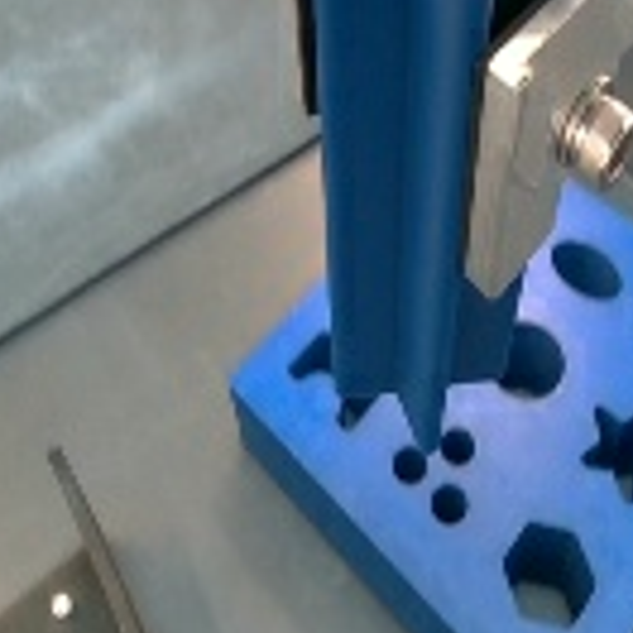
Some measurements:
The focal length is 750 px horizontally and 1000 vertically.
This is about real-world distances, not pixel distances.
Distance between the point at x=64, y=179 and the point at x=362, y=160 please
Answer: Around 45 cm.
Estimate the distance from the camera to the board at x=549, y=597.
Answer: Close to 40 cm.
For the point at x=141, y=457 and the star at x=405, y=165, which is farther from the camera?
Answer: The point at x=141, y=457 is more distant.
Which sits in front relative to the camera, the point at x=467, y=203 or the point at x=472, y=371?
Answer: It looks like the point at x=467, y=203 is nearer.
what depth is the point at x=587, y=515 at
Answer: Around 36 cm.
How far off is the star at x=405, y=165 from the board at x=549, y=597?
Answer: 31 cm or so.
